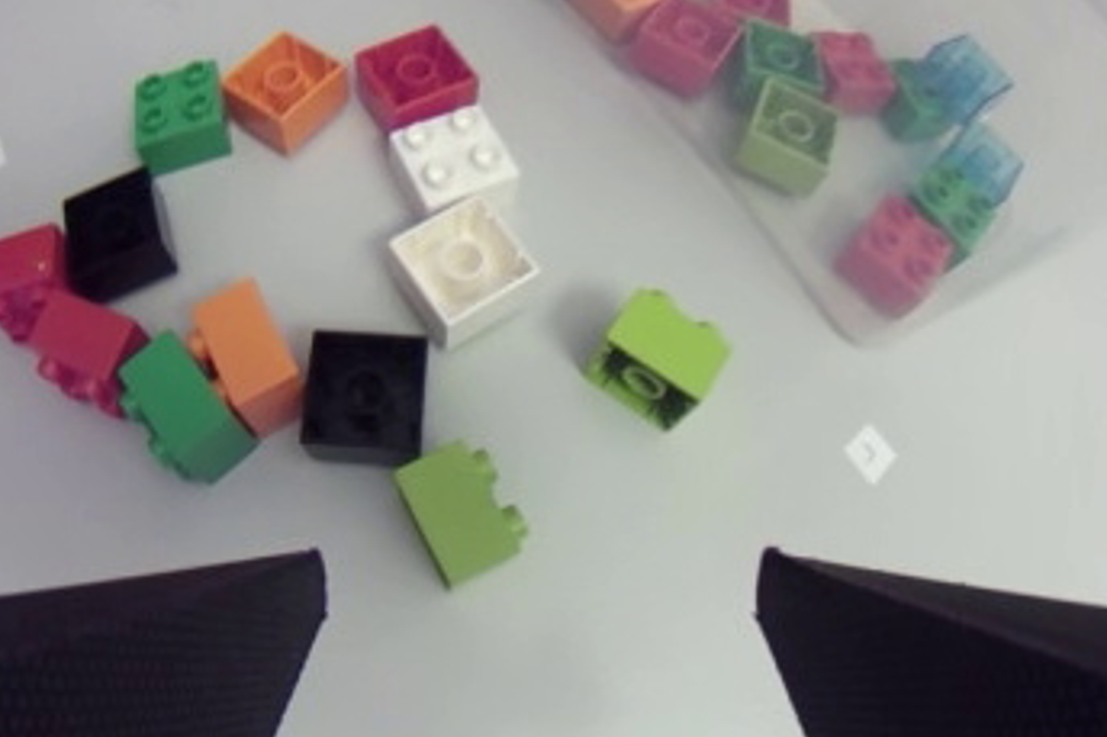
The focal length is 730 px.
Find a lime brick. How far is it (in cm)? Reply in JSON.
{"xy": [661, 355], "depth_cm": 19.3}
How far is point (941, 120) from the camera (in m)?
0.15
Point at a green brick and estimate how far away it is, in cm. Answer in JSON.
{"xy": [474, 529], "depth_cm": 17.1}
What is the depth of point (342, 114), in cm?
24.2
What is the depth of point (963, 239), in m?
0.17
